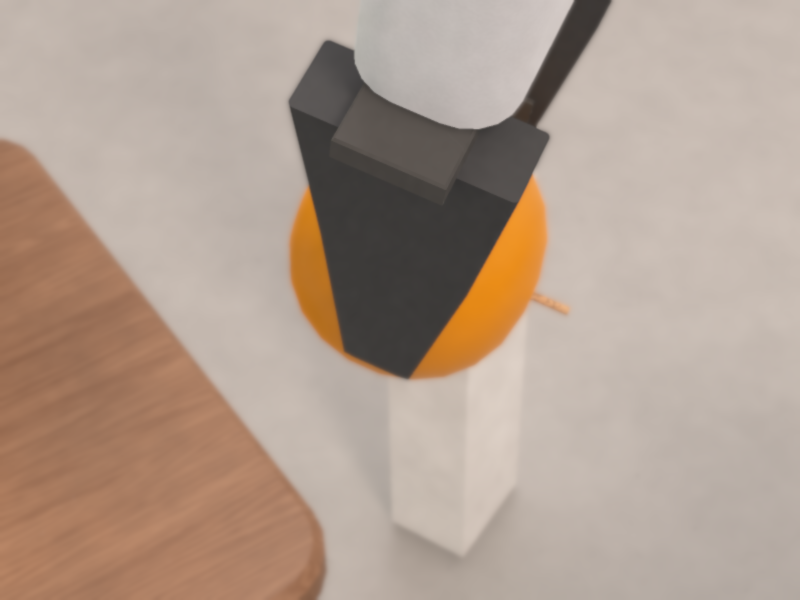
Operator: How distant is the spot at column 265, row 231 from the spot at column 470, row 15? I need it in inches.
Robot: Best guess: 53.9 in.
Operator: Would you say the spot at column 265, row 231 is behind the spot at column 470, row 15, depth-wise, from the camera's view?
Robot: Yes
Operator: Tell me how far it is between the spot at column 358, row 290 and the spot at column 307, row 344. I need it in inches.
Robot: Looks like 45.5 in.
